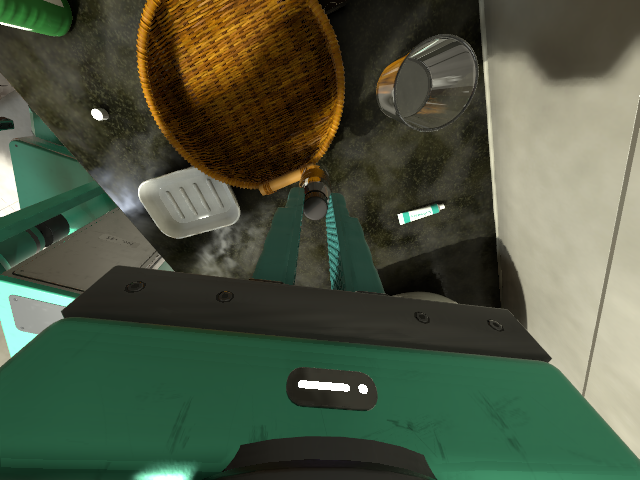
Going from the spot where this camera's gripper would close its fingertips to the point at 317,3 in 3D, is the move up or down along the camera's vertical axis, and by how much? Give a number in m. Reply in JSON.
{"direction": "up", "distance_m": 0.184}

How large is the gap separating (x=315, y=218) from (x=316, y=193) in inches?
0.79

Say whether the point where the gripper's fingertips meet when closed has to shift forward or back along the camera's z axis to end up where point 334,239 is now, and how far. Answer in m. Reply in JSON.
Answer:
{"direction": "back", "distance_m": 0.058}

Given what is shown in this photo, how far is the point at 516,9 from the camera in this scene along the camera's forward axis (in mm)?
226

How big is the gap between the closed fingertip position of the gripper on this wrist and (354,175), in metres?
0.16

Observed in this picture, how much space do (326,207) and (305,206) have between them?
0.055ft

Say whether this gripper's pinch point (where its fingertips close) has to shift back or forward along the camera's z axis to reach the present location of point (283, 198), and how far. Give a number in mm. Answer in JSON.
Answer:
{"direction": "forward", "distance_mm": 158}

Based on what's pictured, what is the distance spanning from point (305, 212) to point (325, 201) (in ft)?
0.06

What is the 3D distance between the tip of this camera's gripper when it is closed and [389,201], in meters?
0.20

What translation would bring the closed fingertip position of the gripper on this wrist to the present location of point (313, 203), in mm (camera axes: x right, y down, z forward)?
(-2, 1, -7)

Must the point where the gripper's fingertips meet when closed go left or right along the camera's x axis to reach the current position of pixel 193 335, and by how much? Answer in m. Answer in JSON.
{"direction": "left", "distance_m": 0.026}

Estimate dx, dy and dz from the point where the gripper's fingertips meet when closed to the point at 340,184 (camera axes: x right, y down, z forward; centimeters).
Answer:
(3.3, -4.9, 14.9)

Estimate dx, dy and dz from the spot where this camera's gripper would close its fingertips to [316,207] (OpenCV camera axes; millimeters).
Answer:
(1, 3, -5)

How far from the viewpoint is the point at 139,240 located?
672 millimetres

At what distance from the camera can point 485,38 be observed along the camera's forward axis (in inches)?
10.78

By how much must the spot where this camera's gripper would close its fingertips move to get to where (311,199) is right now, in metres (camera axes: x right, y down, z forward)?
(-0.003, -0.002, -0.009)

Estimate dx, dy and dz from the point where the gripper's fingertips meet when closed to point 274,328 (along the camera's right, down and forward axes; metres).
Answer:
(-0.008, 0.052, -0.142)

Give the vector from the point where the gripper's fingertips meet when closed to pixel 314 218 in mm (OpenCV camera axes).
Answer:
(-1, 12, -1)

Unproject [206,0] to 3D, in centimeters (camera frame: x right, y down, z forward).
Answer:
(-11.4, -24.0, 25.2)

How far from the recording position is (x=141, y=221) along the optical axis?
379 millimetres
